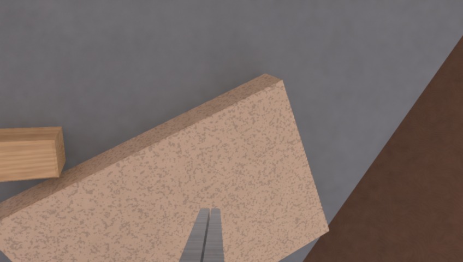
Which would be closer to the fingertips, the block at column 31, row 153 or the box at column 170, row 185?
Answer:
the box
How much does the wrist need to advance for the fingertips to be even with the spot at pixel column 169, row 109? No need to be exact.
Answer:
~4 in
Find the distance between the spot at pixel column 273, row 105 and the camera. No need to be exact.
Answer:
~9 in
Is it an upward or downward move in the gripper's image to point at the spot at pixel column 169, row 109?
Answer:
up
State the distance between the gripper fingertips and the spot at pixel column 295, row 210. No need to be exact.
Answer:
~6 in
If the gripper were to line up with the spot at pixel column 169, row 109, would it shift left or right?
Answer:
left
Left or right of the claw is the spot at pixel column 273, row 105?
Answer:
right
